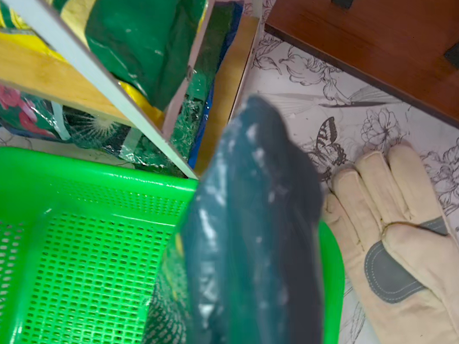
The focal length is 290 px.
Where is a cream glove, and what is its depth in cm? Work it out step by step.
Pixel: (406, 266)
Edges: (356, 291), (458, 245)
Size in pixels = √((458 - 356)² + (291 - 245)²) = 112 px
True size ≈ 12.8 cm
Depth = focal length × true size / size in pixels = 290 × 12.8 / 112 = 33.1 cm
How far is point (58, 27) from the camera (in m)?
0.071
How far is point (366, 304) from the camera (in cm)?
33.7
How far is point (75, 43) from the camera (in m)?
0.078
